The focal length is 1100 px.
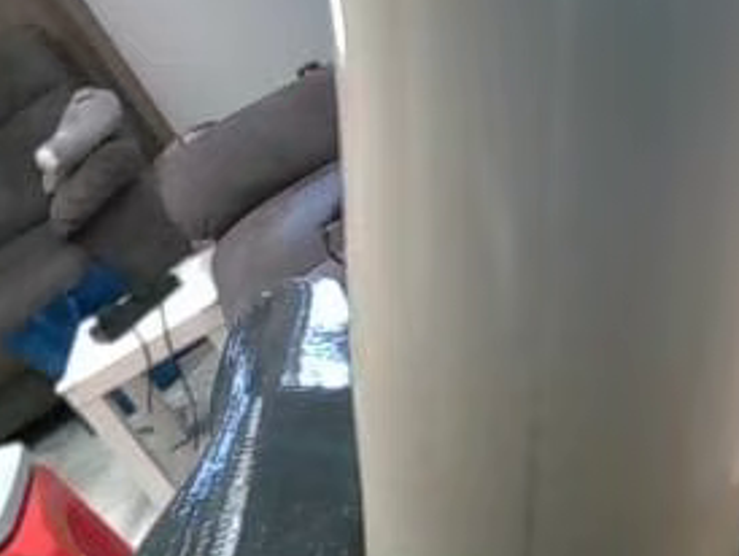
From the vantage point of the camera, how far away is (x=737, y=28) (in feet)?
0.188

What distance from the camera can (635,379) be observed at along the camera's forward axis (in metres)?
0.062

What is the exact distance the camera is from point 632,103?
0.058 meters

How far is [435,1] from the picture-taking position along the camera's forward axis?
0.059 meters

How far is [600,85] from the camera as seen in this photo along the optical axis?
57mm

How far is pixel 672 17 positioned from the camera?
0.056m
